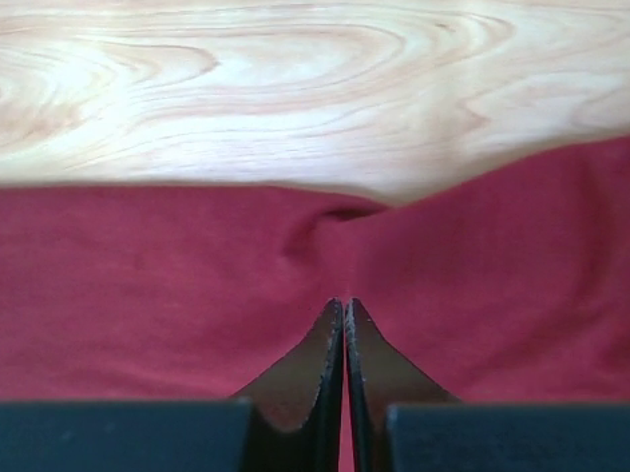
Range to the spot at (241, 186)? Estimated at 18.3 cm.
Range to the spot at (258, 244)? Estimated at 18.3 cm.
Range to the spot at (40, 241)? Estimated at 20.7 cm.
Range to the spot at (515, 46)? Estimated at 15.0 cm.
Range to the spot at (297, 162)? Estimated at 17.7 cm.
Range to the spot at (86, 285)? Estimated at 20.6 cm.
